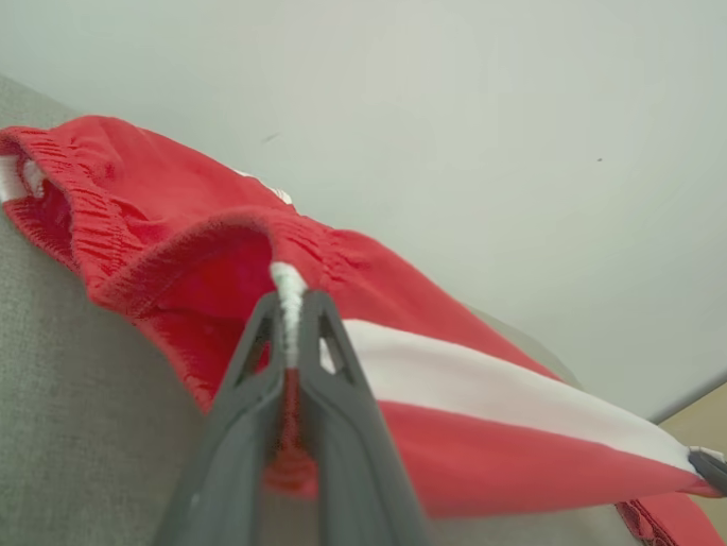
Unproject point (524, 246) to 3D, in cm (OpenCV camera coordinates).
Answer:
(22.0, -3.5, 74.2)

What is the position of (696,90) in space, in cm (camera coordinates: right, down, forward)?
(39.7, -21.8, 66.7)

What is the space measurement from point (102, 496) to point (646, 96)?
27.70 inches

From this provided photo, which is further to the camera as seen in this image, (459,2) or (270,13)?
(459,2)

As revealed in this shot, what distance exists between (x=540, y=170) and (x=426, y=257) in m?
0.171

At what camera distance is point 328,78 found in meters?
0.491

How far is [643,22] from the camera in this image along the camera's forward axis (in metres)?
0.578

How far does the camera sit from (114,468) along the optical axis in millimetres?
142

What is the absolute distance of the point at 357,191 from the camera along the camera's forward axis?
1.921ft

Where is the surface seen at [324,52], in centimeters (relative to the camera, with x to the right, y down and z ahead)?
(-3.6, -20.3, 47.4)

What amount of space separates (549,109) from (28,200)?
561 millimetres

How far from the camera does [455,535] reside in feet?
0.781

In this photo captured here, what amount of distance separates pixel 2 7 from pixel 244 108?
0.211m

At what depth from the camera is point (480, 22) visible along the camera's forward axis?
0.513 meters

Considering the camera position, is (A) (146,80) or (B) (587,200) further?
(B) (587,200)

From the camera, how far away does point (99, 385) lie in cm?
15.7

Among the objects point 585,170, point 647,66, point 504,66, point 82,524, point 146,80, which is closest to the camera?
point 82,524

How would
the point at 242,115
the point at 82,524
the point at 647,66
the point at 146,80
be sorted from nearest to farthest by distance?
the point at 82,524 < the point at 146,80 < the point at 242,115 < the point at 647,66

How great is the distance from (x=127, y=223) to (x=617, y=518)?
0.406m

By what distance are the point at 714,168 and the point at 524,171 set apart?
31.1 centimetres

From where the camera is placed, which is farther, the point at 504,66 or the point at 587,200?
the point at 587,200

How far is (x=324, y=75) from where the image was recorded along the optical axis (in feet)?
1.601

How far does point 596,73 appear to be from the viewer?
0.600m
